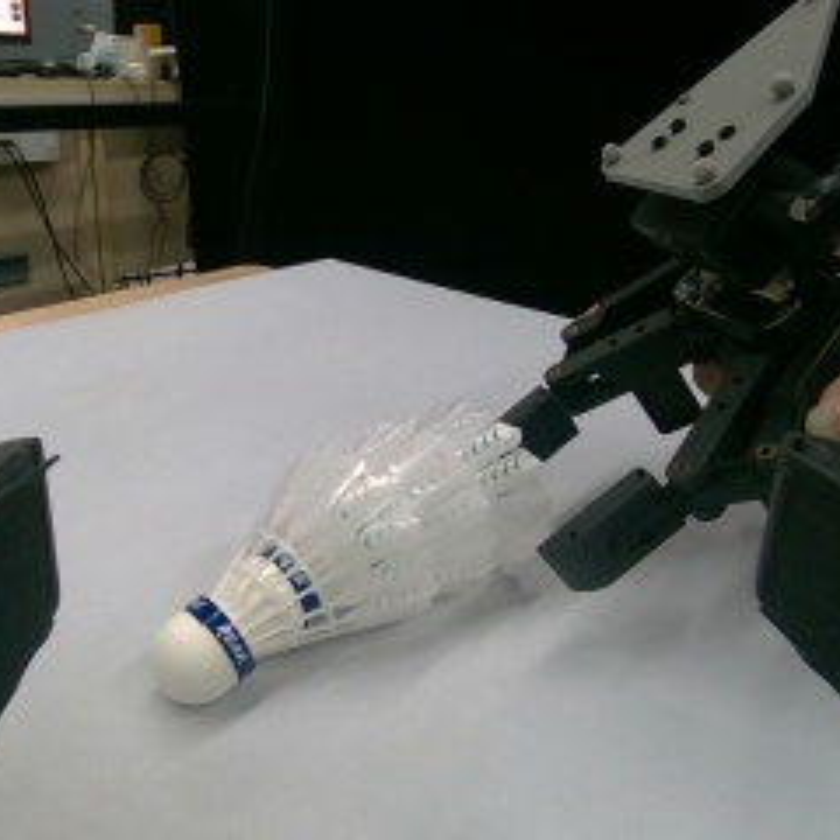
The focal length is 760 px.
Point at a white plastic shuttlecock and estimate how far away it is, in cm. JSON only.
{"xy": [411, 512], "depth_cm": 22.9}
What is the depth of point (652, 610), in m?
0.258
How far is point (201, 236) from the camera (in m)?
1.588
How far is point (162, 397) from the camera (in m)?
0.409
